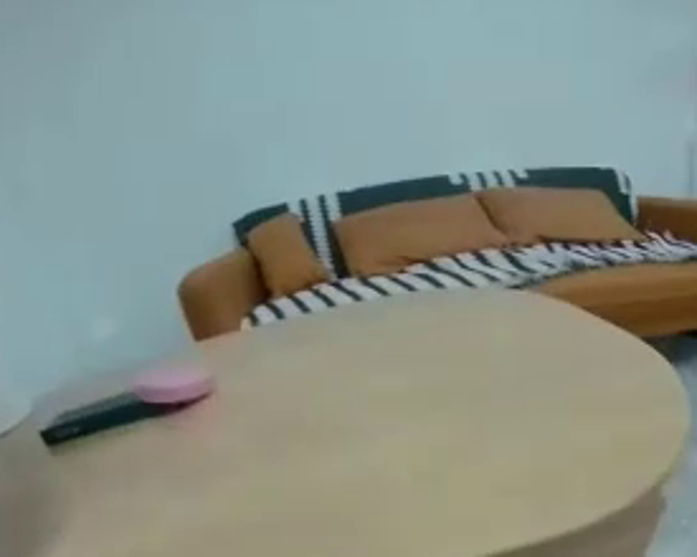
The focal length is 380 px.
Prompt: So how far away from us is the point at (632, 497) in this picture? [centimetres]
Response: 13

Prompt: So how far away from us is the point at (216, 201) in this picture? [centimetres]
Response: 146

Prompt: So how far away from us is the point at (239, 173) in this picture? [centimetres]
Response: 146

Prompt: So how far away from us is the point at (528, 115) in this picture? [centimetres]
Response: 146

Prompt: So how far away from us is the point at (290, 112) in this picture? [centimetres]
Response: 143

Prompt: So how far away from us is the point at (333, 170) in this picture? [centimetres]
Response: 147

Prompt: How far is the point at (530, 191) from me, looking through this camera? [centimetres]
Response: 134

